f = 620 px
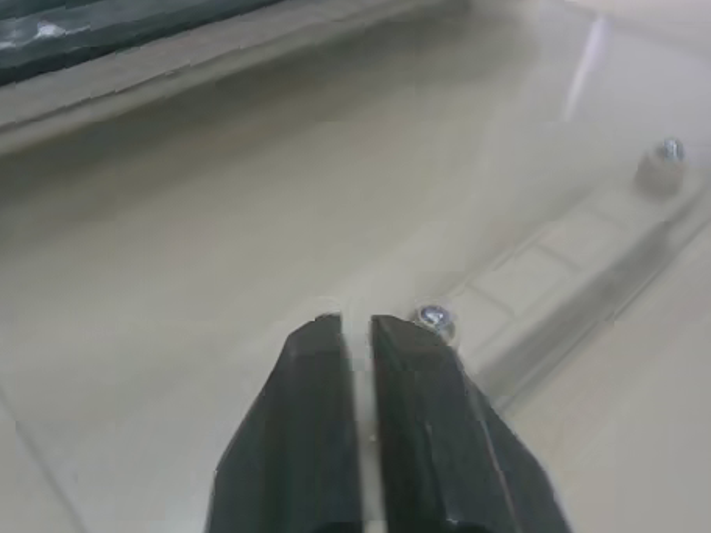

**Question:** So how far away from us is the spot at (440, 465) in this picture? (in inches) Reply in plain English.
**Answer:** Depth: 2.5 inches.

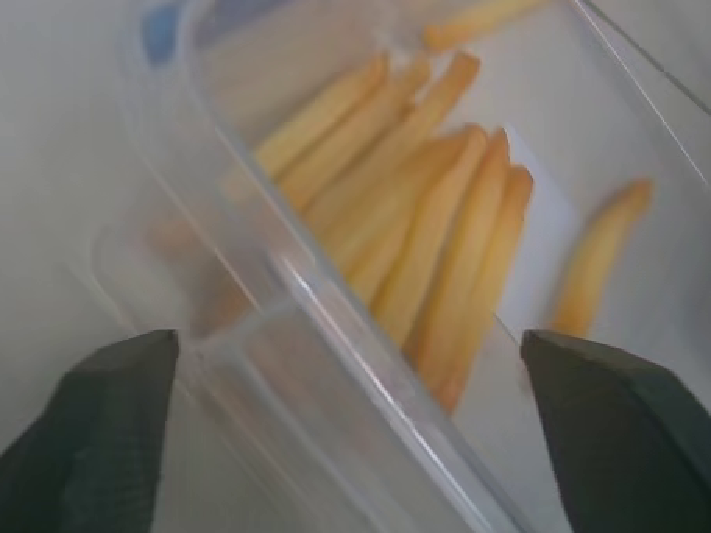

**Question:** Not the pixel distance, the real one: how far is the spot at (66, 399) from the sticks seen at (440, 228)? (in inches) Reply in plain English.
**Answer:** Around 3.6 inches.

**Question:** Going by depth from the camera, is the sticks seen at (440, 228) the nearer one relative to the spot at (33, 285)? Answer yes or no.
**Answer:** no

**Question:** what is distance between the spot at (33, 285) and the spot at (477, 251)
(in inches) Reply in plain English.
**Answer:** I'd say 3.6 inches.

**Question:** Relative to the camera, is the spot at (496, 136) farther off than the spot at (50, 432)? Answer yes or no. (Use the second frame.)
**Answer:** yes

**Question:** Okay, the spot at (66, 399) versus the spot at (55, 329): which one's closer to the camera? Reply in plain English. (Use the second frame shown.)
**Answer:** The nearer one is the spot at (66, 399).

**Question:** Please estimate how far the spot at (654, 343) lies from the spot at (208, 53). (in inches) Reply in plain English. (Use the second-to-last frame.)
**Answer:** Roughly 5.6 inches.

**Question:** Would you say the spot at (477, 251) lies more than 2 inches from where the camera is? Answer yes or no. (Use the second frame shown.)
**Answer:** yes

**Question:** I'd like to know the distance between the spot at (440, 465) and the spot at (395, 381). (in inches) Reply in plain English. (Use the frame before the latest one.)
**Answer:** About 0.6 inches apart.

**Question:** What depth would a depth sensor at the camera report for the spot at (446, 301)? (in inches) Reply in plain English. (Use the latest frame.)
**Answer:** Looks like 5.3 inches.

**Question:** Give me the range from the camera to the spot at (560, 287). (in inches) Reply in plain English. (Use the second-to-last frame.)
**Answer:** 5.6 inches, roughly.

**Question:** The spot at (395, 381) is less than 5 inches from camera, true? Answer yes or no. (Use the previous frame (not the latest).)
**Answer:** yes

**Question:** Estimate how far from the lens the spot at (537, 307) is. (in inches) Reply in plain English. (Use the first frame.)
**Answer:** Looks like 5.4 inches.

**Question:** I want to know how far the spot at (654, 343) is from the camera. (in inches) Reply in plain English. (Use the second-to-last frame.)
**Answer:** Roughly 5.6 inches.

